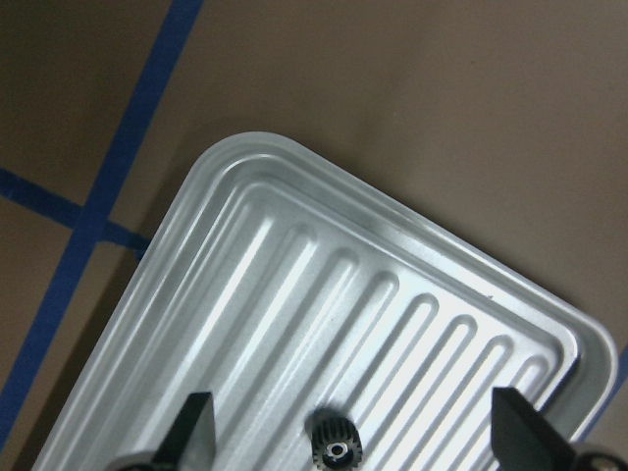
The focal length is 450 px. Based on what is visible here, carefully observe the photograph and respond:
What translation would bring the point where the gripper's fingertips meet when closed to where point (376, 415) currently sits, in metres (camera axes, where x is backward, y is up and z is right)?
(-0.041, -0.021, 0.014)

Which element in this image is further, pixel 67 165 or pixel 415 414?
pixel 415 414

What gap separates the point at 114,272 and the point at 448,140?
0.468 ft

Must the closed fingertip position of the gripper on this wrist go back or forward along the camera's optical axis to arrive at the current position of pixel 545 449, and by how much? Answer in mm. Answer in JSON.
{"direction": "back", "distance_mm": 49}

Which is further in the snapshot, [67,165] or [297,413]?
[297,413]

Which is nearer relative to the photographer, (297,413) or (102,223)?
(102,223)

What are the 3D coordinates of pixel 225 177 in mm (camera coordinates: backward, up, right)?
(-174, 21, -36)

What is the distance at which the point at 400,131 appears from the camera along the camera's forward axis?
17.7cm

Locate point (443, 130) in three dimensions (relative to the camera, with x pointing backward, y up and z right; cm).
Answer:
(-17.9, 4.0, 4.8)

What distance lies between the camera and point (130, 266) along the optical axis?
18.0cm

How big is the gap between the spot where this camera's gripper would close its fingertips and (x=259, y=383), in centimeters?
5.0

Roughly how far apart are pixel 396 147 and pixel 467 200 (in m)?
0.04

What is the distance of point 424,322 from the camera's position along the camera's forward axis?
0.636ft

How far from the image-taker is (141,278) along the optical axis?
17.8 cm

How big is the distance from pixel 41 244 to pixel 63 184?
0.03 m

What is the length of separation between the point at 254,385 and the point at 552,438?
4.67 inches

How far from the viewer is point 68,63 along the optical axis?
6.42 inches

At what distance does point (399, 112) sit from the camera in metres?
0.18

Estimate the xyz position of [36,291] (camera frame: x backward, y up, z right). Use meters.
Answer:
(-0.179, -0.024, -0.112)

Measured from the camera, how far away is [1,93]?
16.3 cm

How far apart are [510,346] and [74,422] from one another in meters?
0.19

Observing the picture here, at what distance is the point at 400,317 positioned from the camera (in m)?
0.19

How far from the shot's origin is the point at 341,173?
0.569 ft

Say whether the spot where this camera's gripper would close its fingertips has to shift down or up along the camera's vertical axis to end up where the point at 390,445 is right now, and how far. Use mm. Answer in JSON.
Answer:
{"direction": "down", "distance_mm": 36}

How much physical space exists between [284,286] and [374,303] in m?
0.04
